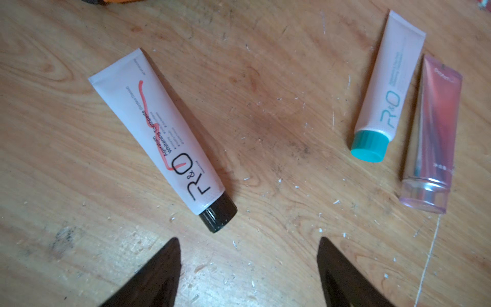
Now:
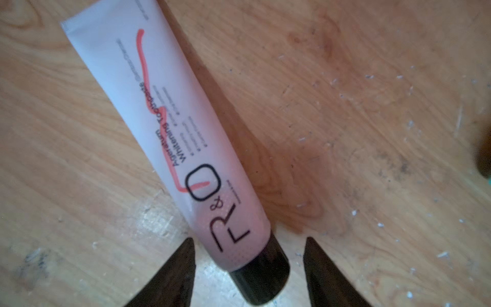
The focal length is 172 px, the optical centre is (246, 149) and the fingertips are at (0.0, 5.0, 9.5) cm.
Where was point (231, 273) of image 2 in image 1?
[200, 214]
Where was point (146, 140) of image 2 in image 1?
[147, 142]
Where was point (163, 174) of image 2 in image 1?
[157, 161]
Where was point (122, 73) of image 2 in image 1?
[130, 105]
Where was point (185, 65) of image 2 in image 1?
[168, 98]
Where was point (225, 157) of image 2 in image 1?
[194, 148]
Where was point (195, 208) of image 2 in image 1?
[178, 179]
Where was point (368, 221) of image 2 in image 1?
[289, 185]
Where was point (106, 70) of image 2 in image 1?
[120, 104]
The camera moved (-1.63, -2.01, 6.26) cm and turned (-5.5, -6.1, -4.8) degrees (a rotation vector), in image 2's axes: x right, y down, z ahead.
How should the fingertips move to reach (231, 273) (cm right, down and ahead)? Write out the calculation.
Same point in image 1: (200, 214)
Lens distortion: small
Without the rotation = (200, 214) rotated by (5.5, 6.1, 4.8) degrees = (216, 191)
Shift in y = 191 - 273 = -82 px
Pixels from centre = 191 - 149 = 42 px
Depth = (focal length × move down - pixels from centre × move ahead) / shift = (172 × (-2.01) - 42 × 6.26) / (-82) = (-345.72 - 262.92) / (-82) = -608.64 / (-82) = 7.4 cm
Right of the camera ≈ -0.7 cm
Down from the camera ≈ 5.0 cm
From the fingertips = (right, down, depth) - fingertips = (-0.7, 5.0, 7.4) - (0.0, 5.0, 9.5) = (-0.7, 0.0, -2.1) cm
Is that point where the fingertips would close? yes
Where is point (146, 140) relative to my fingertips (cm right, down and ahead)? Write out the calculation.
Same point in image 1: (147, 142)
Lens distortion: small
Without the rotation = (147, 142) rotated by (5.5, 6.1, 4.8) degrees = (171, 119)
Shift in x = 171 - 146 = 25 px
Pixels from centre = 171 - 246 = -75 px
Depth = (focal length × move right - pixels from centre × move ahead) / shift = (172 × (-1.63) - (-75) × 6.26) / 25 = (-280.36 - (-469.5)) / 25 = 189.14 / 25 = 7.6 cm
Right of the camera = (x - centre x) × depth / focal length = (146 - 246) × 7.6 / 172 = -4.4 cm
Down from the camera = (y - centre y) × depth / focal length = (140 - 149) × 7.6 / 172 = -0.4 cm
From the fingertips = (right, down, depth) - fingertips = (-4.4, -0.4, 7.6) - (0.0, 5.0, 9.5) = (-4.4, -5.4, -1.9) cm
Is that point where the fingertips would close? no
